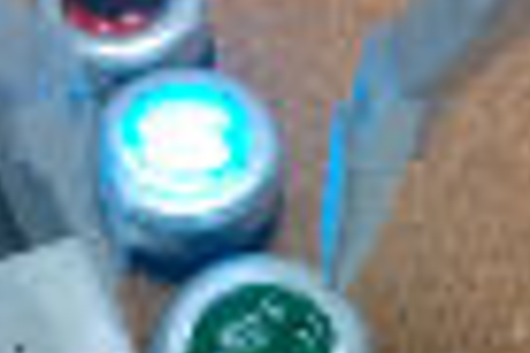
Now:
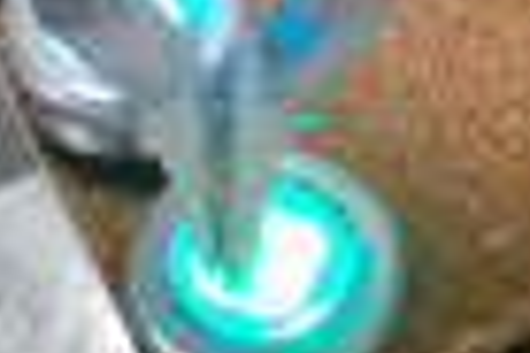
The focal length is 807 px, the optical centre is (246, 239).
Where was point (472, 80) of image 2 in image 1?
[457, 233]
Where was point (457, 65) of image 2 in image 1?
[447, 215]
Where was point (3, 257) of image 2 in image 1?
[38, 309]
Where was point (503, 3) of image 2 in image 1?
[491, 171]
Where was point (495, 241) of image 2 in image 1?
out of view
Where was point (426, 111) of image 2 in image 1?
[416, 249]
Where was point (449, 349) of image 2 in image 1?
out of view
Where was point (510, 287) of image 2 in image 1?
out of view
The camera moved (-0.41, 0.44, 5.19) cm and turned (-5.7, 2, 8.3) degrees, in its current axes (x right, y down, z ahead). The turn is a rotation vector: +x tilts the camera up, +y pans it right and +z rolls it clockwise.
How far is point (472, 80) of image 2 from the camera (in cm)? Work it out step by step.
Match in image 1: (457, 233)
Lens distortion: small
Without the rotation = (457, 233) rotated by (5.7, -2, -8.3) degrees = (420, 125)
Disparity in x = 420 - 472 = -52 px
Pixels from centre = 420 - 246 = 174 px
Depth = (focal length * move right - pixels from centre * move ahead) / disparity = (807 * (-0.41) - 174 * 5.19) / (-52) = (-330.87 - 903.06) / (-52) = -1233.93 / (-52) = 23.7 cm
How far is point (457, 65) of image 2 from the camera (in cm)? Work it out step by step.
Match in image 1: (447, 215)
Lens distortion: small
Without the rotation = (447, 215) rotated by (5.7, -2, -8.3) degrees = (408, 108)
Disparity in x = 408 - 457 = -49 px
Pixels from centre = 408 - 246 = 162 px
Depth = (focal length * move right - pixels from centre * move ahead) / disparity = (807 * (-0.41) - 162 * 5.19) / (-49) = (-330.87 - 840.78) / (-49) = -1171.65 / (-49) = 23.9 cm
